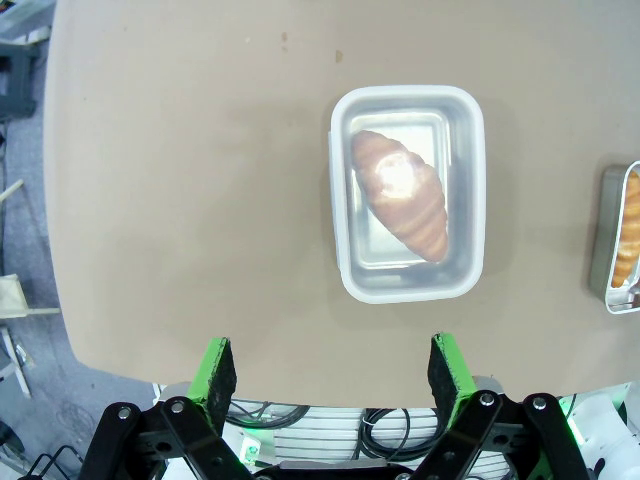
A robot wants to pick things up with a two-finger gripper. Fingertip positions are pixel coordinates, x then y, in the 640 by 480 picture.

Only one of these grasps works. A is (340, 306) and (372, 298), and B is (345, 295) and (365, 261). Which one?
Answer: B

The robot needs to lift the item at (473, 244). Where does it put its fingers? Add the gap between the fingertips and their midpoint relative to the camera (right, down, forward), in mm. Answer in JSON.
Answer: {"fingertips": [[322, 209], [357, 203]], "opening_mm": 35, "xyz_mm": [20, -38, 357]}

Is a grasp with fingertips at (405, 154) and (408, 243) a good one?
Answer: No

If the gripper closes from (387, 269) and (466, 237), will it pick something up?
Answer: No

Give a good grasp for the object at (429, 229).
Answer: [[362, 214], [445, 176]]

